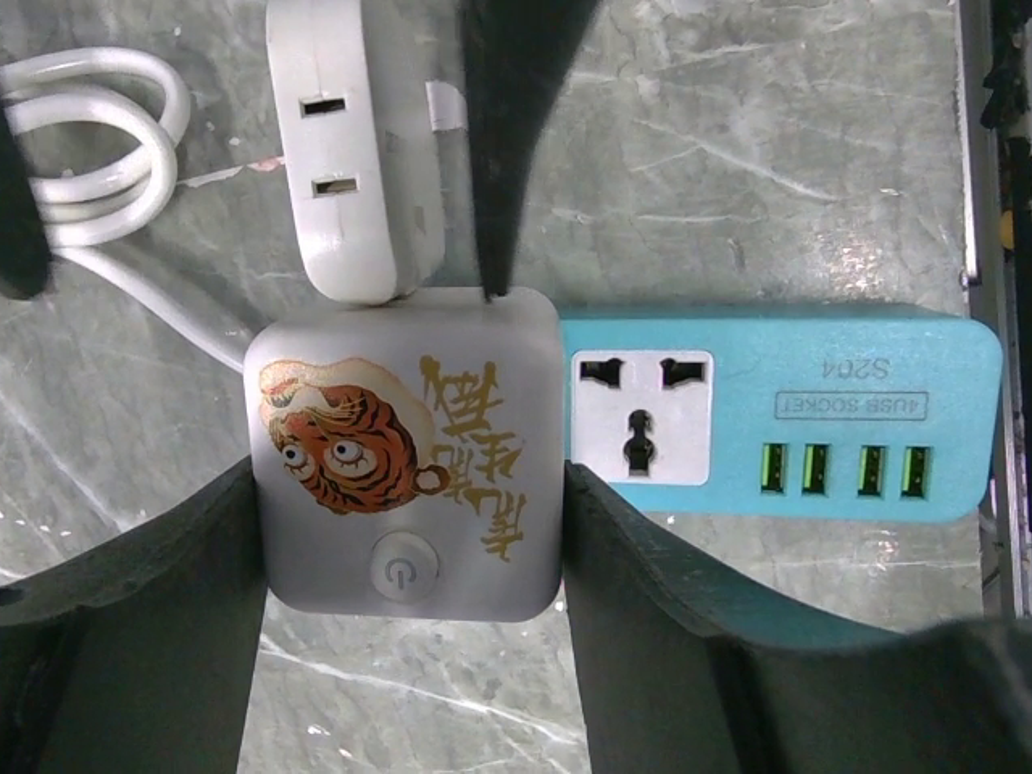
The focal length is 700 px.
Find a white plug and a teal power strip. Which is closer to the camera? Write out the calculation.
White plug: pixel (350, 97), depth ≈ 11.1 cm
Teal power strip: pixel (807, 411), depth ≈ 16.3 cm
Comparison: 11.1 < 16.3
Closer to the camera: white plug
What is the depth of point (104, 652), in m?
0.072
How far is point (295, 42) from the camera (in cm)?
11.0
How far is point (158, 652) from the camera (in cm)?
8.5
